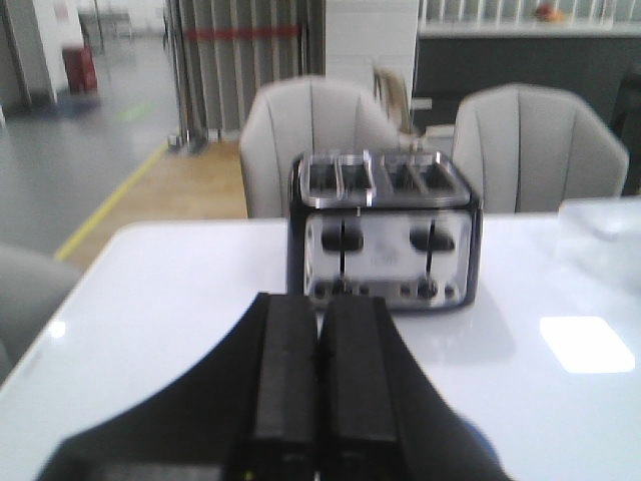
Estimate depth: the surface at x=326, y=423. It's about 3 inches away.
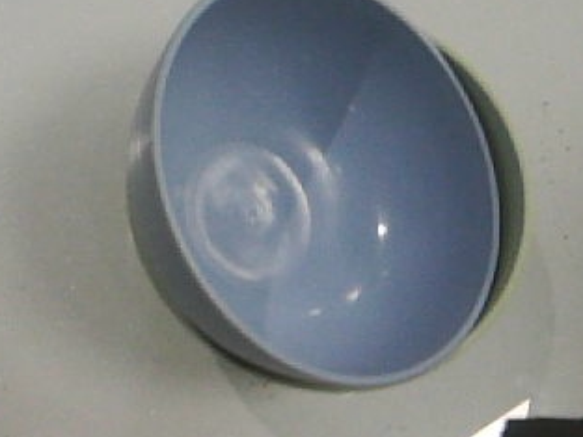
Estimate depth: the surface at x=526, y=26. It's about 16 inches away.
